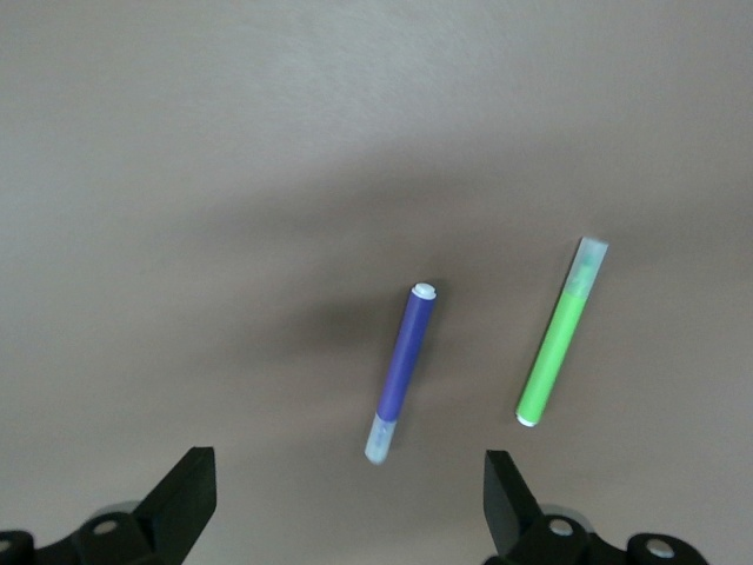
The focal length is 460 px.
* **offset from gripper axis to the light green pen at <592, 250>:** 0.139 m to the right and 0.075 m up
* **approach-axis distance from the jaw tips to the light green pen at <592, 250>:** 0.118 m
